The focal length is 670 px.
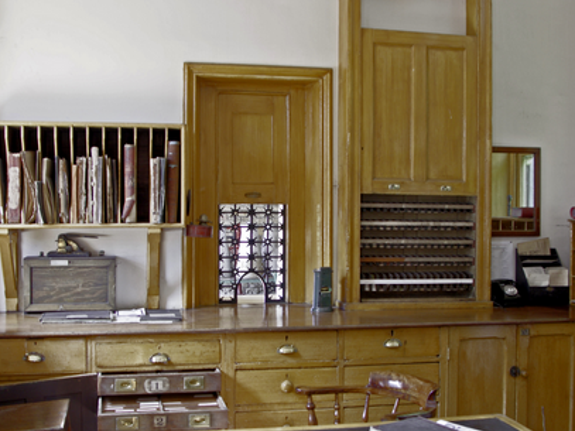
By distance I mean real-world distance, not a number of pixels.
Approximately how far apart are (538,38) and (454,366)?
250cm

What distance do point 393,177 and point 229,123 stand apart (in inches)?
45.7

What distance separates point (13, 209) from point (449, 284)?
2866 millimetres

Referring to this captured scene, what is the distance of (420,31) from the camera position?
476cm

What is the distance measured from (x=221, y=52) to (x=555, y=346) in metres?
2.81

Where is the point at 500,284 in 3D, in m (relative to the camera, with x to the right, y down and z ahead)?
(1.47, 0.48, 4.73)

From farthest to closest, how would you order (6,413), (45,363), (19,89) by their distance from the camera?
1. (19,89)
2. (45,363)
3. (6,413)

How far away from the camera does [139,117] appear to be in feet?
14.2

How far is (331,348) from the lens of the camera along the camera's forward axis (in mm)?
3845

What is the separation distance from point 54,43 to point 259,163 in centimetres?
152

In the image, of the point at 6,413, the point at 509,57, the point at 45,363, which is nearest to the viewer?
the point at 6,413

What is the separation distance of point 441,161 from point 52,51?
263 centimetres

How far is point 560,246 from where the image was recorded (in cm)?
501

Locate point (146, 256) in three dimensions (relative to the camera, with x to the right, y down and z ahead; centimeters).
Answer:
(-92, 27, 432)

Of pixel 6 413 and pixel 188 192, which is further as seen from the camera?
pixel 188 192

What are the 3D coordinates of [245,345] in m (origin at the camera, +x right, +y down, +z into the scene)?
(-0.24, 0.73, 3.74)

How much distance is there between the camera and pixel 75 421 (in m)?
3.47

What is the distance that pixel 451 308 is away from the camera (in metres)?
4.58

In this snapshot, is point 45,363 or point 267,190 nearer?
point 45,363

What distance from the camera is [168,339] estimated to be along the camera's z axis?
3643 mm

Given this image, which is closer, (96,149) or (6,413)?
(6,413)

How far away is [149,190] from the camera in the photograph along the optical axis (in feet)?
13.6

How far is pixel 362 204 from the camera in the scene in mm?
4565
